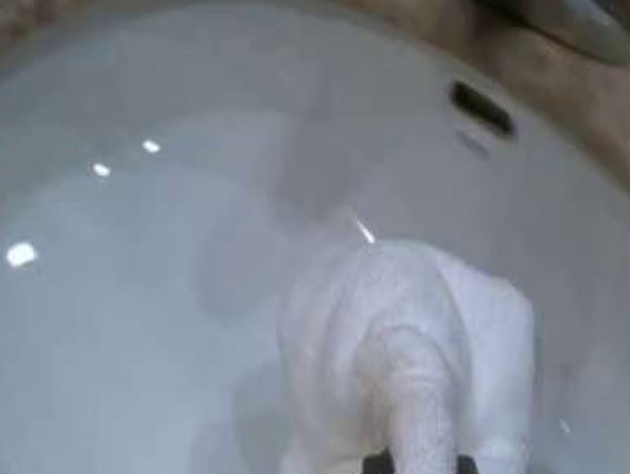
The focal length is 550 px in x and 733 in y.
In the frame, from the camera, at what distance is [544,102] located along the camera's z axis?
0.314 m

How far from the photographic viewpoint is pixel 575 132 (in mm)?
304

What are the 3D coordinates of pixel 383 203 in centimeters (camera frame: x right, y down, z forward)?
(5.0, -1.8, 39.2)

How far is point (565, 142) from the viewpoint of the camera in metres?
0.312

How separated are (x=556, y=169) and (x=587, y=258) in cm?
4.6

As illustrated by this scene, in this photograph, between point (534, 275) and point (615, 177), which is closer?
point (615, 177)

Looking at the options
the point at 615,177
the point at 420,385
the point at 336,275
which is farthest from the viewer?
the point at 615,177

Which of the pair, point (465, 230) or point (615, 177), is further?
point (465, 230)

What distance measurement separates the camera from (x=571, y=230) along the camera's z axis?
32.4cm

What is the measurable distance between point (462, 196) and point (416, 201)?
33 mm

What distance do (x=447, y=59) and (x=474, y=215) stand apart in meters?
0.082

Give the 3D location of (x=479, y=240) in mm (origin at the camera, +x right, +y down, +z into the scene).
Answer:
(116, 1, 373)

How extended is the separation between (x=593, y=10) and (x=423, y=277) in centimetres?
17.2

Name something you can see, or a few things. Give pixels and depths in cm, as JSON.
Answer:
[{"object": "white towel", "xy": [410, 360], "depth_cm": 21.5}]

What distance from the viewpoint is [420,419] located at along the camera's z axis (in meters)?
0.198

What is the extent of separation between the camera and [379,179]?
390 mm

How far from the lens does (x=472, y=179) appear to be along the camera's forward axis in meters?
0.372

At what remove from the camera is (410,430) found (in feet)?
0.645
